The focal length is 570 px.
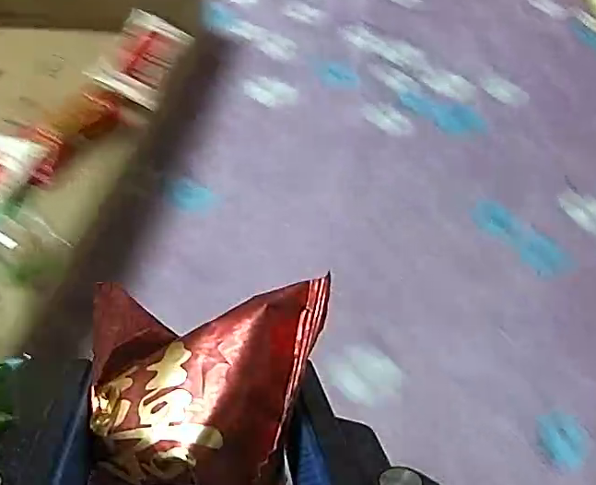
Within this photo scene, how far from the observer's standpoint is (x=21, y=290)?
0.752ft

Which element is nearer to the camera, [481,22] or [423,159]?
[423,159]

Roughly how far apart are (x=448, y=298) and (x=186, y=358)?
156mm

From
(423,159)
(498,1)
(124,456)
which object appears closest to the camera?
(124,456)

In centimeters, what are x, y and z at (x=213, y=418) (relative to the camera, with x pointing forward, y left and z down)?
(9.5, 1.4, 3.1)

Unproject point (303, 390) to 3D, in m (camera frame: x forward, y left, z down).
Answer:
(0.107, -0.002, 0.028)

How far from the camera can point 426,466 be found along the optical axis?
19.4cm

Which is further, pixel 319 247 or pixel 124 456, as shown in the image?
pixel 319 247

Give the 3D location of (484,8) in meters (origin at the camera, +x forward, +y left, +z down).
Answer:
(0.354, -0.134, -0.157)

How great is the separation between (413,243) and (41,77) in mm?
242

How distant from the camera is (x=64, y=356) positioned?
216 mm

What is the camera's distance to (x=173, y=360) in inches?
4.08

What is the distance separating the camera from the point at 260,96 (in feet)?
0.999

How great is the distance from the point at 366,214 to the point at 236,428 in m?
0.174

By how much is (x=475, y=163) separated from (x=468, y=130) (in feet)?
0.076

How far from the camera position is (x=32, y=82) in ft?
1.028

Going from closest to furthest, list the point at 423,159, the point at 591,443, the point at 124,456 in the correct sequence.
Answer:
the point at 124,456
the point at 591,443
the point at 423,159

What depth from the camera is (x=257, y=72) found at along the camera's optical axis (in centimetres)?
31.7

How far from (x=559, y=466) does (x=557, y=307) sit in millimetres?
69

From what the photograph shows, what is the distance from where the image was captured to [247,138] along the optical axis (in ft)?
0.940

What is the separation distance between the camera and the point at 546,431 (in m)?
0.199

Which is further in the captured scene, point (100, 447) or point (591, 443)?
point (591, 443)

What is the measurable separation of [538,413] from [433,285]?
0.071 metres
